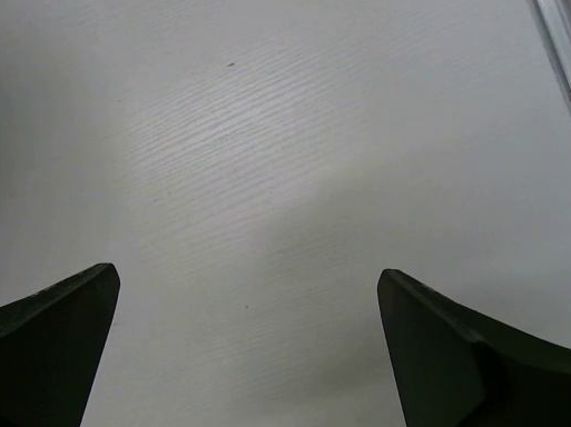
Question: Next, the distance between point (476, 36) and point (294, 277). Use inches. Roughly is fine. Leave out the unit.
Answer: 8

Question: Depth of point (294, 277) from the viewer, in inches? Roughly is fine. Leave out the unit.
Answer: 12

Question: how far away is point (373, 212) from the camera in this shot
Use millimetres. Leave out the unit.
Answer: 302

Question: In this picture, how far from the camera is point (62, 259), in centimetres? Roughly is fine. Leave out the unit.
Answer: 33

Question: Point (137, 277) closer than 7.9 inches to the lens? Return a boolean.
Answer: false

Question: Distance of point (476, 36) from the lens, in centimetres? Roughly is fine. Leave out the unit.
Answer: 29

